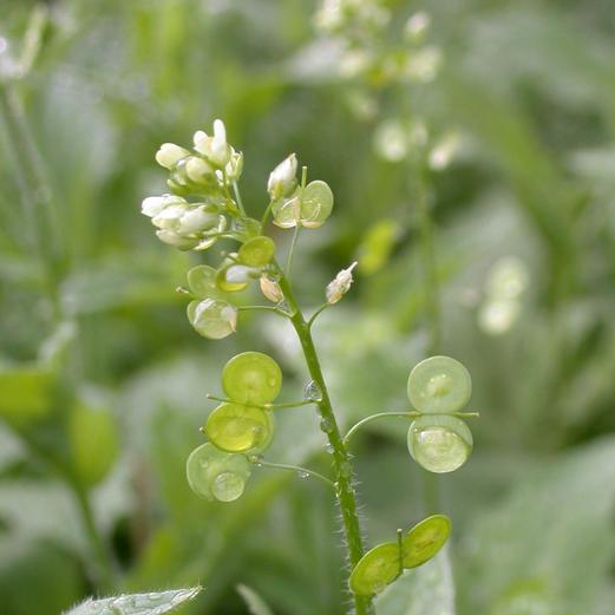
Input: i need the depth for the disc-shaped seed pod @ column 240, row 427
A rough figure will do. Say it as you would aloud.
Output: Seventeen centimetres
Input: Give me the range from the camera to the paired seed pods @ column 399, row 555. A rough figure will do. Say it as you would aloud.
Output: Seventeen centimetres
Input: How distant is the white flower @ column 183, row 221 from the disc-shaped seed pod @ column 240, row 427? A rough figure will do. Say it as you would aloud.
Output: Two centimetres
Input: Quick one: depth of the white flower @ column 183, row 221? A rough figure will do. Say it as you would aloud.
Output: Seventeen centimetres
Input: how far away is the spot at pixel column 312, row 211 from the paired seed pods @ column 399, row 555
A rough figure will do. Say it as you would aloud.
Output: Three centimetres
